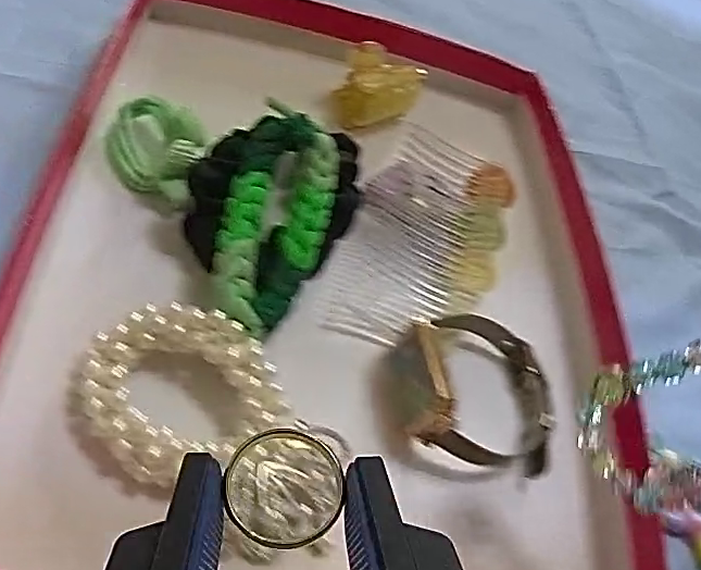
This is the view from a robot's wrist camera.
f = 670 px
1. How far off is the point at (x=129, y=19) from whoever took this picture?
0.269 meters.
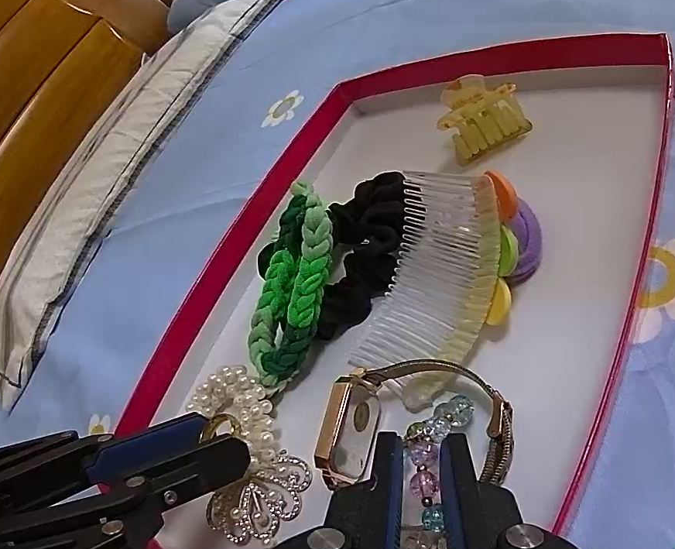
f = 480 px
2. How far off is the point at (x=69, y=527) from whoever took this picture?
0.114 meters.
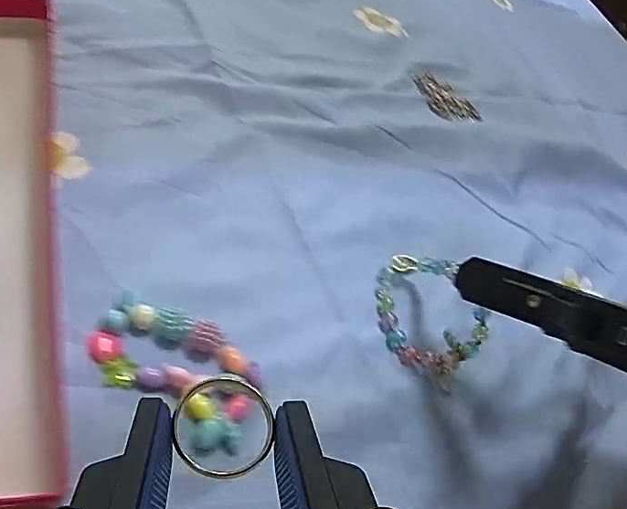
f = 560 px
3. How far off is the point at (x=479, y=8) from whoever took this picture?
0.609 meters.
